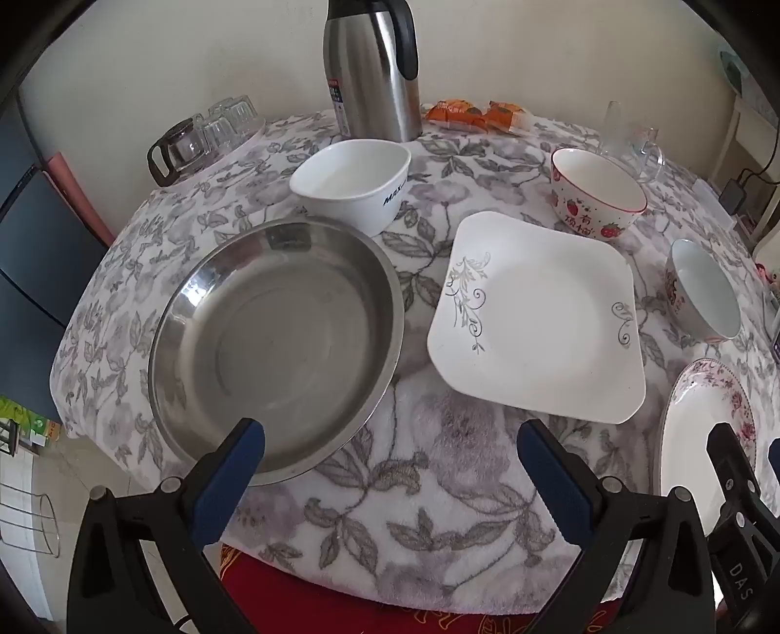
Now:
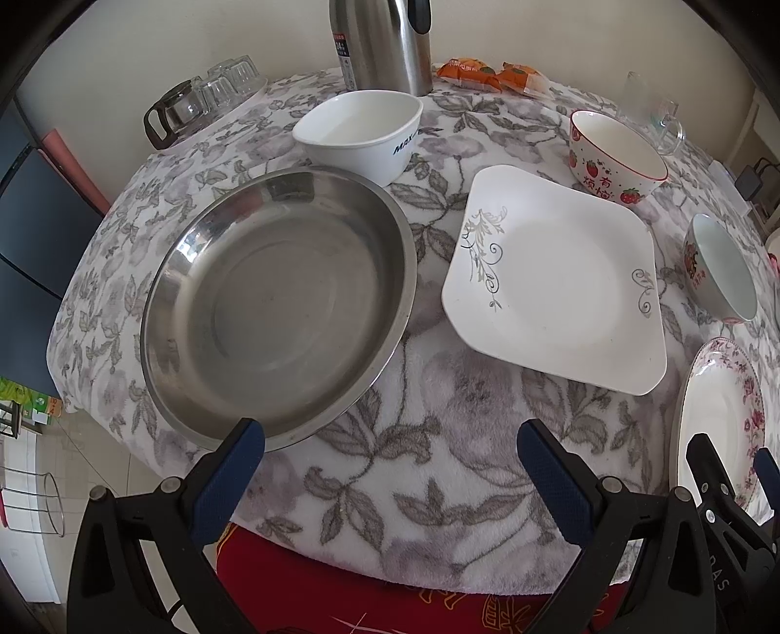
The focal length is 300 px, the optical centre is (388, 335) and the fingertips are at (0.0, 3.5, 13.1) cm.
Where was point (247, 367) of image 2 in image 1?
[248, 406]
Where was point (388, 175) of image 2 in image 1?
[379, 224]
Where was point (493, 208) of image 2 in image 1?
[476, 254]
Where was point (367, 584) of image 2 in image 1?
[364, 607]
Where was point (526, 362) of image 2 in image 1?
[507, 401]
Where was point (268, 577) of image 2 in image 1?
[270, 599]
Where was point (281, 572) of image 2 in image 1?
[282, 594]
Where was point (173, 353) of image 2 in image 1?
[180, 391]
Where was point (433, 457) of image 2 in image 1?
[422, 488]
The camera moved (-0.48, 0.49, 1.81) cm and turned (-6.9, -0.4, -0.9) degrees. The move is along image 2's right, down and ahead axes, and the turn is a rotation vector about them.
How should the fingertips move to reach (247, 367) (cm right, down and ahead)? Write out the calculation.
In image 1: (248, 406)
Lens distortion: too large to triangulate
Depth by eye ≈ 20.3 cm
Right of the camera ≈ -10.4 cm
Down from the camera ≈ 2.4 cm
From the fingertips = (right, down, depth) - fingertips = (-10.4, 2.4, 20.3) - (0.0, 3.5, 13.1) = (-10.4, -1.1, 7.2) cm
If I closed now, would that point be between the fingertips? no
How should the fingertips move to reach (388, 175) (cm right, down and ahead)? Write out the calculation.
In image 1: (379, 224)
Lens distortion: too large to triangulate
Depth by eye ≈ 23.8 cm
Right of the camera ≈ -0.1 cm
Down from the camera ≈ -14.2 cm
From the fingertips = (right, down, depth) - fingertips = (-0.1, -14.2, 23.8) - (0.0, 3.5, 13.1) = (-0.1, -17.7, 10.7) cm
If I closed now, would that point be between the fingertips? no
